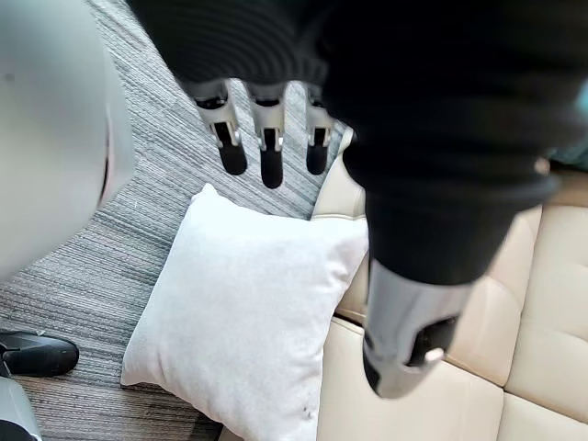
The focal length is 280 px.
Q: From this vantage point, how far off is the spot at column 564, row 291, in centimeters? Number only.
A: 72.7
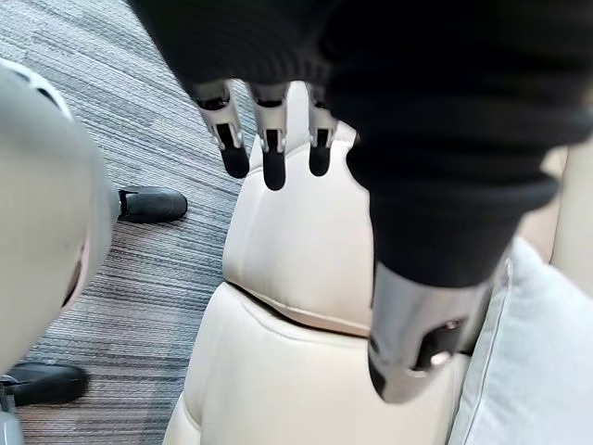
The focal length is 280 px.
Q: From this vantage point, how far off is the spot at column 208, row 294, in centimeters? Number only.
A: 61.4
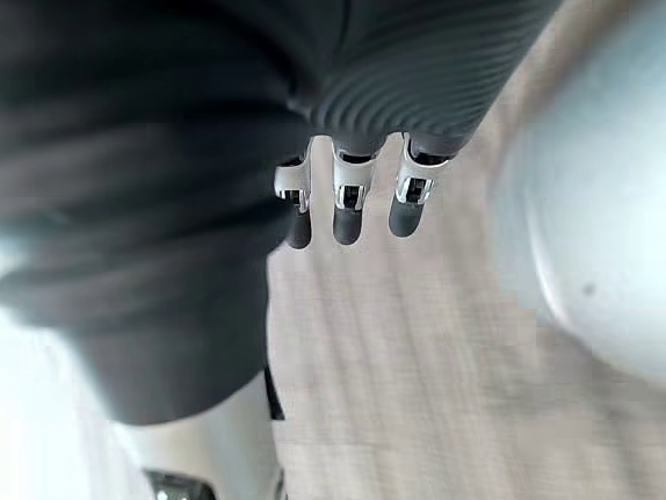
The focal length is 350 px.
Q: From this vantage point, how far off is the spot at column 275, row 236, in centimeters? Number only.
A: 6.8
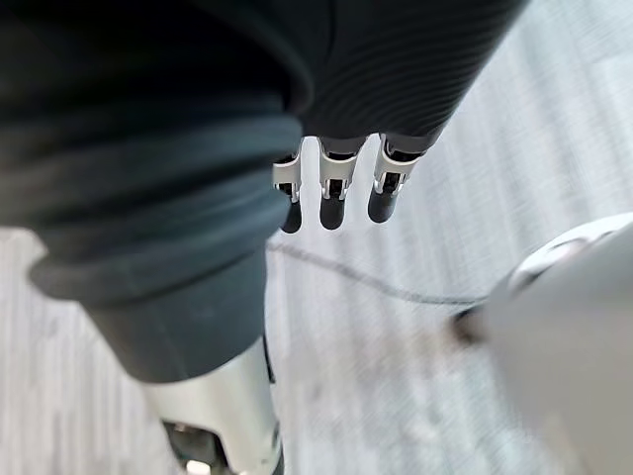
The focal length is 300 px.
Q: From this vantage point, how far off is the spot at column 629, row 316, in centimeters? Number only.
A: 13.3
